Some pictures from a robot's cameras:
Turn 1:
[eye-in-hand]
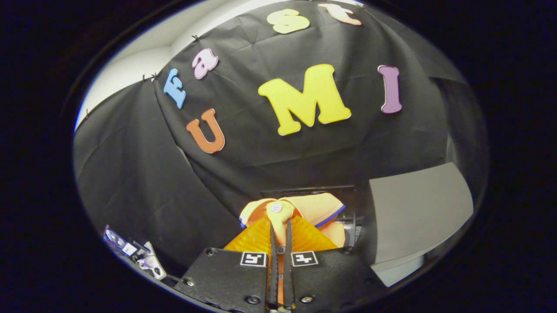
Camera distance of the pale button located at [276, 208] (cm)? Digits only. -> 13.3
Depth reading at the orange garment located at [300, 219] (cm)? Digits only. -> 12.1
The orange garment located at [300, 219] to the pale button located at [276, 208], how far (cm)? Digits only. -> 2.7
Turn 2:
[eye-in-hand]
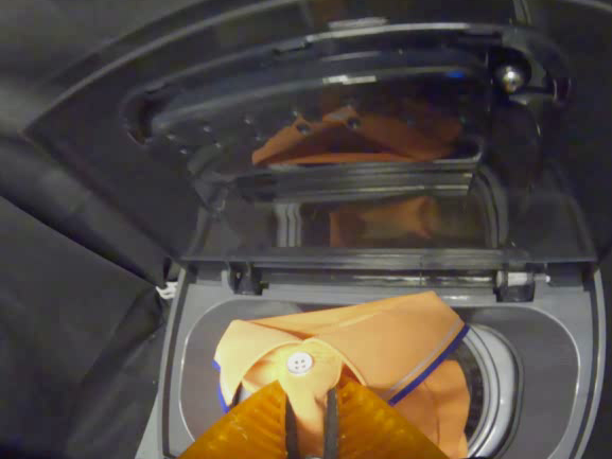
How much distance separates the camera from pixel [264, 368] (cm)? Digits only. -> 14.2
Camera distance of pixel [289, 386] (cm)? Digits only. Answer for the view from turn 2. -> 12.1
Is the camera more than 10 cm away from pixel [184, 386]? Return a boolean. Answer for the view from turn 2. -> True
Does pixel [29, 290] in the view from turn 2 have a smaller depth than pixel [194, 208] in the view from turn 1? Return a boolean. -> True
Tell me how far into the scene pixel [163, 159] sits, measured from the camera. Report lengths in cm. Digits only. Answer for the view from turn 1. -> 72.8
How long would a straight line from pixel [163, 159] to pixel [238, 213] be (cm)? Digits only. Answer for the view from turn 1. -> 86.4
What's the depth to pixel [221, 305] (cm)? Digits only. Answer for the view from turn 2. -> 26.3
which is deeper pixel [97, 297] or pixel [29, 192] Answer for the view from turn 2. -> pixel [97, 297]
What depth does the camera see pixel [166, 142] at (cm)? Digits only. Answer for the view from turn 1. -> 75.8
